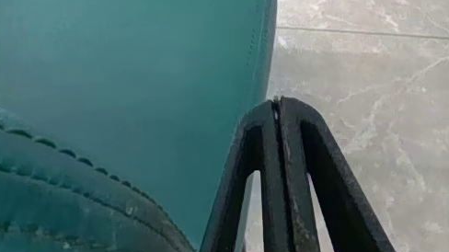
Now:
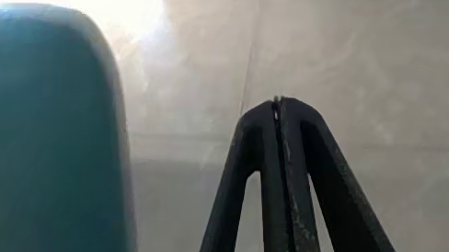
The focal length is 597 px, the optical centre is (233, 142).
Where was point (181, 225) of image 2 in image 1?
hidden
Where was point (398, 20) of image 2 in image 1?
out of view
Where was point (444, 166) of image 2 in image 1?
[446, 51]
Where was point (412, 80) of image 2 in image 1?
out of view
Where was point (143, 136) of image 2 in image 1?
hidden
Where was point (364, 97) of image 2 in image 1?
out of view
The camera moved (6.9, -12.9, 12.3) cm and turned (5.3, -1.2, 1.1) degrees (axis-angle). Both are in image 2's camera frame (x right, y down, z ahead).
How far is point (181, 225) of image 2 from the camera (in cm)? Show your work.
Match in image 1: hidden, so can't triangulate
Estimated depth: about 104.4 cm
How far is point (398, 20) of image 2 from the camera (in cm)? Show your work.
Match in image 1: out of view, so can't triangulate
Estimated depth: about 151.7 cm
